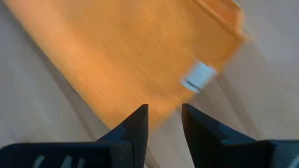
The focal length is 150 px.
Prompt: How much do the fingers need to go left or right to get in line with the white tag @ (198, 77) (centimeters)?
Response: 3.3 centimeters right

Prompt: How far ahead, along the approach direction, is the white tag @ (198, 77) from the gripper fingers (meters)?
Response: 0.038 meters

